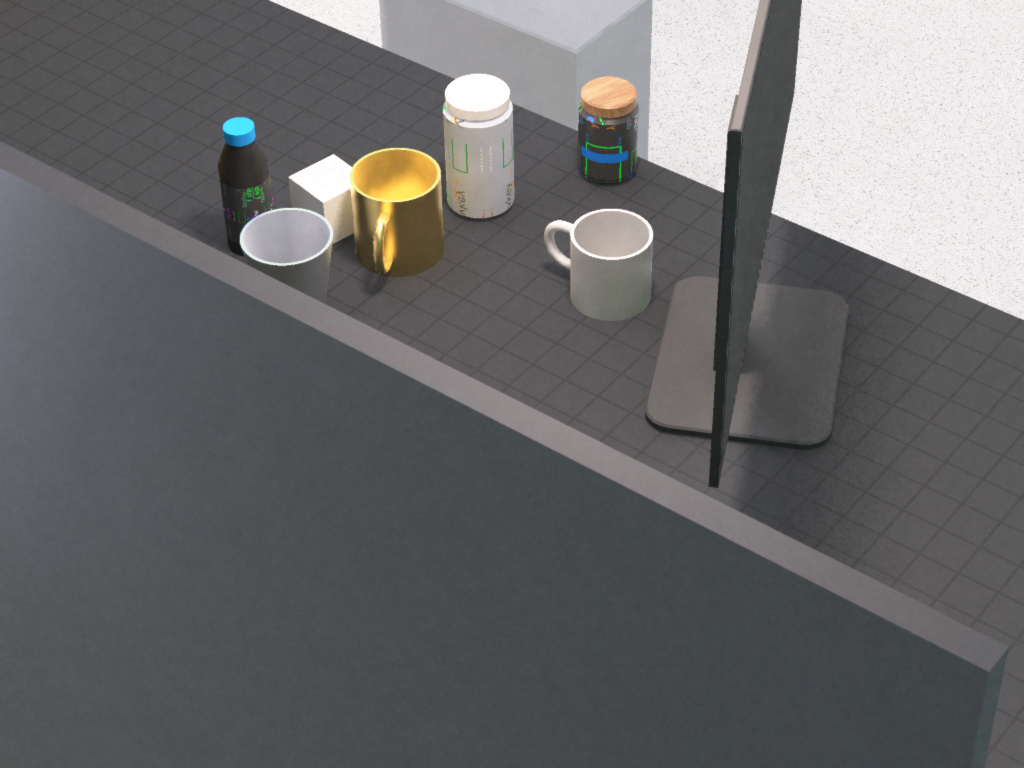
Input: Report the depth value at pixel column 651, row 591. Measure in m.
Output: It's about 1.20 m away.
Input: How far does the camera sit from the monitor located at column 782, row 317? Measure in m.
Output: Depth: 2.09 m.
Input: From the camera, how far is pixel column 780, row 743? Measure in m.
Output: 1.20 m, roughly.
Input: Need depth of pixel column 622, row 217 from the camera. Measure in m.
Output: I'd say 2.11 m.
